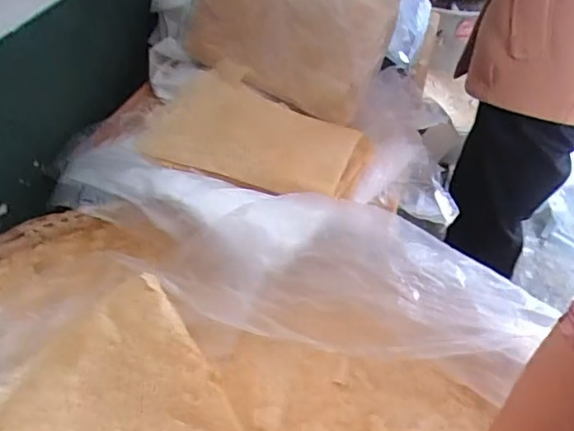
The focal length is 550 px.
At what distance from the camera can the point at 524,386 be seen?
39.6 centimetres

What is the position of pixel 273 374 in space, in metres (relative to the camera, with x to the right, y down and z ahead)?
(-0.014, 0.168, 0.578)

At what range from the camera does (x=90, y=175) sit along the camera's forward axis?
0.65 metres

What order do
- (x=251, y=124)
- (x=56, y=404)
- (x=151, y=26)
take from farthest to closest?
(x=151, y=26), (x=251, y=124), (x=56, y=404)

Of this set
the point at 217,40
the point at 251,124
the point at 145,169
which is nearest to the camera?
the point at 145,169

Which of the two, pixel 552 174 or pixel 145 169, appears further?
pixel 552 174

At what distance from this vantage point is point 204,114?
0.78 meters

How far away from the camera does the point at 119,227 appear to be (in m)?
0.64

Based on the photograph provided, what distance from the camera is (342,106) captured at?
2.748ft

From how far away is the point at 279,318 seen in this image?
0.54m

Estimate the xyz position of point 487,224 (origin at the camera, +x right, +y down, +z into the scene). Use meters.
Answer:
(0.387, 0.017, 1.051)

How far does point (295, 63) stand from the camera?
849 mm

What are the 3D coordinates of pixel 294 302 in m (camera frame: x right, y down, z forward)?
(0.007, 0.086, 0.537)

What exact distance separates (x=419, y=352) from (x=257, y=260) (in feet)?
0.61

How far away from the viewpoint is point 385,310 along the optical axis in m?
0.51

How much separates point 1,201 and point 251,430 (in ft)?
1.41

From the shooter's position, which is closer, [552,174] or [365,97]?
[365,97]

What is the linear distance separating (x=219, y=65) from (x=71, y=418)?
0.59m

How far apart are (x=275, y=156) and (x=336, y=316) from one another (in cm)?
28.2

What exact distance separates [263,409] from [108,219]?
0.28 meters

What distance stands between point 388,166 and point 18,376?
0.50m

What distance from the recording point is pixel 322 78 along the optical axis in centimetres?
84.5
